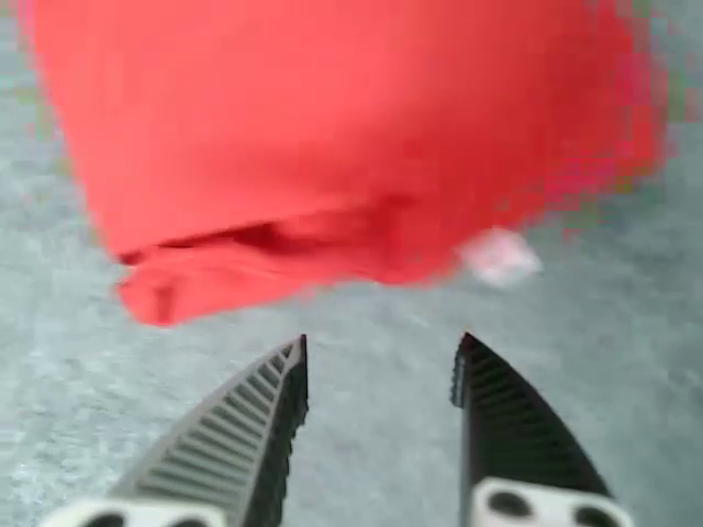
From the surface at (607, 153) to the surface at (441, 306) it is 80 mm.
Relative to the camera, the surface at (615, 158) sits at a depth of 174 mm.
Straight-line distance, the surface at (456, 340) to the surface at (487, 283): 27 mm.
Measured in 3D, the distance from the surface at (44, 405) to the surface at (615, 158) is 244 mm.
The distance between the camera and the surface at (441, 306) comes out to 193 mm.
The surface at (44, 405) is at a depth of 209 mm.
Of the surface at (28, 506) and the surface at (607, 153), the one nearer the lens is the surface at (607, 153).
